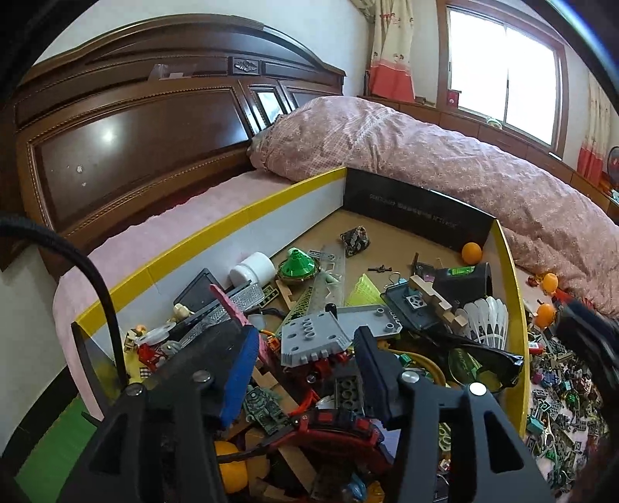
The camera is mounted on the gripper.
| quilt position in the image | [445, 163] |
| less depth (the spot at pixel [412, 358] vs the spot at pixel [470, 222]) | the spot at pixel [412, 358] |
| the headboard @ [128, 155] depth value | 394mm |
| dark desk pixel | not in view |
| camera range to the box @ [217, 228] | 250mm |
